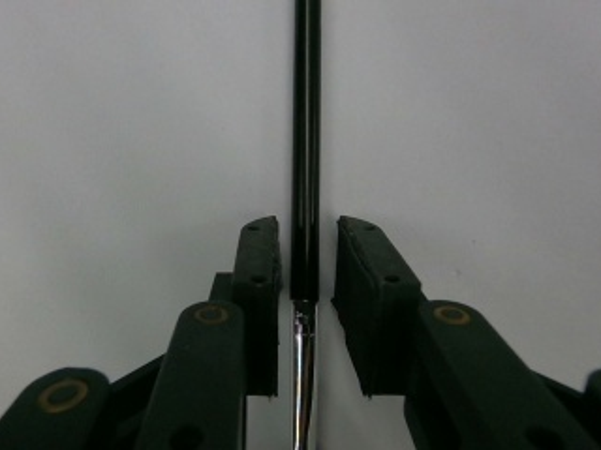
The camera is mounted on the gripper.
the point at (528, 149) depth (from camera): 4.6 in
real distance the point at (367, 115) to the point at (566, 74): 2.2 in
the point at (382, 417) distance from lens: 4.4 in
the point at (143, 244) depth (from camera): 4.4 in
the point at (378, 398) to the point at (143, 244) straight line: 3.0 in
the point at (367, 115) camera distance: 4.5 in
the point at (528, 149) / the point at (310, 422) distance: 3.8 in
